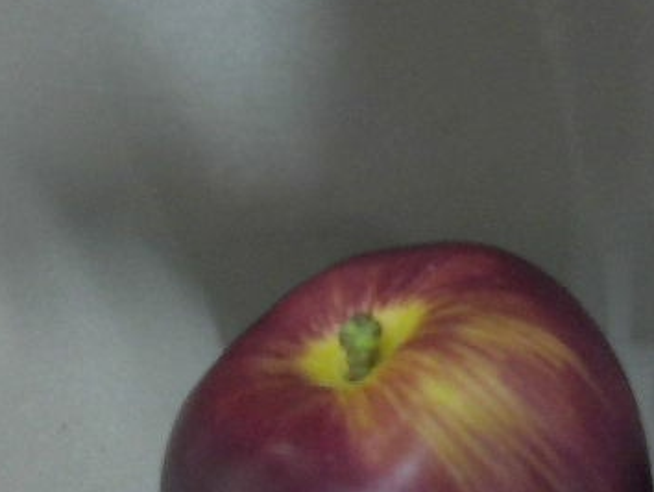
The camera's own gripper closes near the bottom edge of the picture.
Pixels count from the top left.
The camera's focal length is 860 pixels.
The sideways and vertical offset from the gripper's axis to the dark apple is 3 mm left and 23 mm up.
